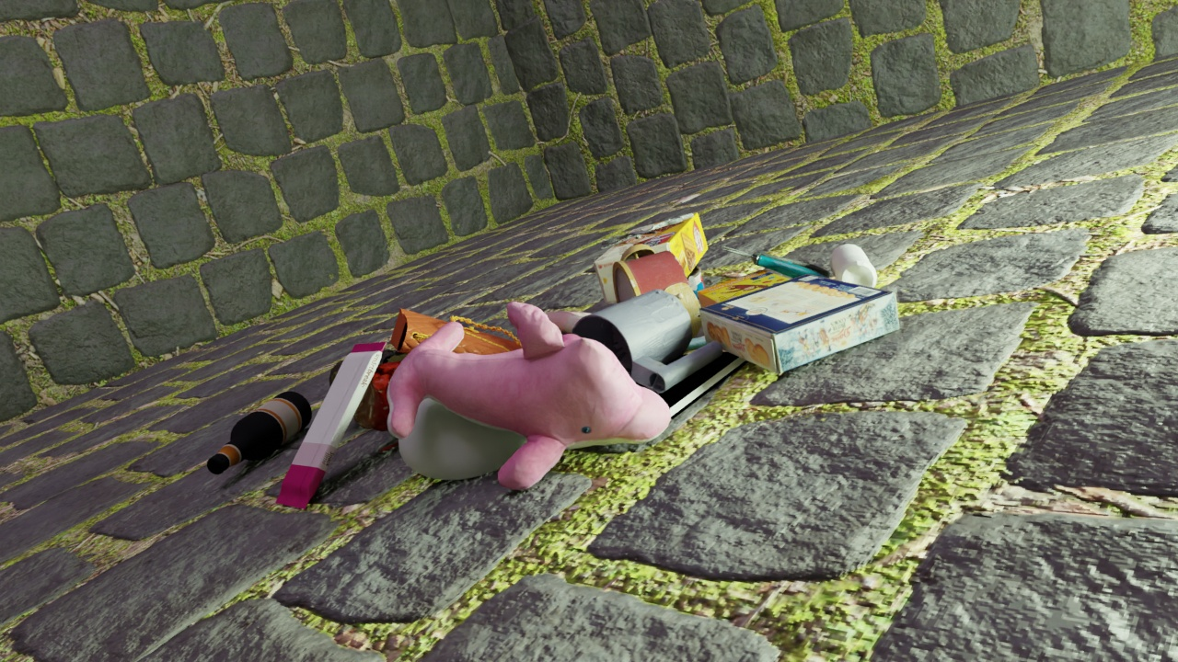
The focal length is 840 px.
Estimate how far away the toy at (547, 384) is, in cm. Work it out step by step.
Endpoints: (387, 402), (667, 404)
Physical span ≈ 25.2 cm
Span in pixels = √((667 - 387)² + (404 - 402)²) = 280 px
Distance from the camera = focal length × physical span / span in pixels = 840 × 25.2 / 280 = 75.6 cm
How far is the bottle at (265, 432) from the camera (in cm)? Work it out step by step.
Endpoints: (208, 469), (307, 400)
Physical span ≈ 15.8 cm
Span in pixels = √((307 - 208)² + (469 - 400)²) = 121 px
Distance from the camera = focal length × physical span / span in pixels = 840 × 15.8 / 121 = 109.7 cm
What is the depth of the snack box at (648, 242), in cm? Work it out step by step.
Endpoints: (597, 275), (705, 236)
Physical span ≈ 16.2 cm
Span in pixels = √((705 - 597)² + (275 - 236)²) = 115 px
Distance from the camera = focal length × physical span / span in pixels = 840 × 16.2 / 115 = 118.3 cm
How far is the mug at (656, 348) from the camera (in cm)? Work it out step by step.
Endpoints: (611, 305), (679, 383)
Physical span ≈ 10.6 cm
Span in pixels = √((679 - 611)² + (383 - 305)²) = 103 px
Distance from the camera = focal length × physical span / span in pixels = 840 × 10.6 / 103 = 86.4 cm
